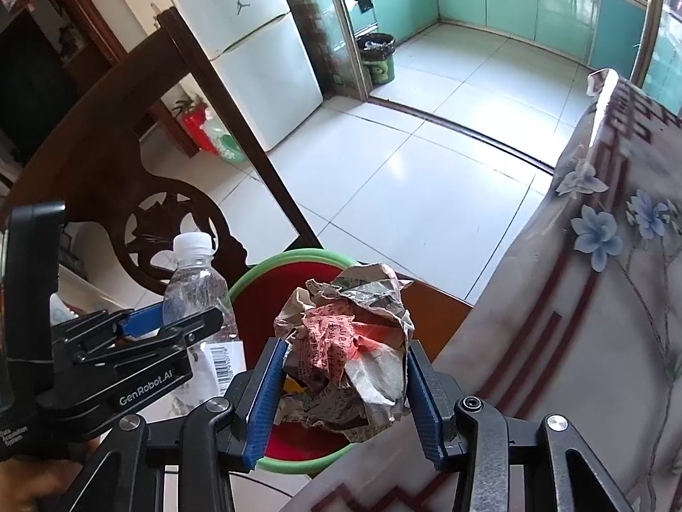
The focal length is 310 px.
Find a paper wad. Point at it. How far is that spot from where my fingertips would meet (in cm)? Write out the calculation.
Where the fingertips would meet: at (343, 347), depth: about 12.9 cm
Paper wad: at (347, 331), depth: about 11.0 cm
Ahead = object depth - fingertip depth = 11.0 - 12.9 = -1.9 cm
Right of the fingertips: about 0.1 cm
Down from the fingertips: about -1.2 cm
Straight-line distance = sqrt(ahead^2 + right^2 + down^2) = sqrt((-1.9)^2 + 0.1^2 + (-1.2)^2) = 2.2 cm
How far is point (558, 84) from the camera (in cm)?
128.1
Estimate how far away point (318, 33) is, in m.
1.280
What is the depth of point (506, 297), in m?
0.207
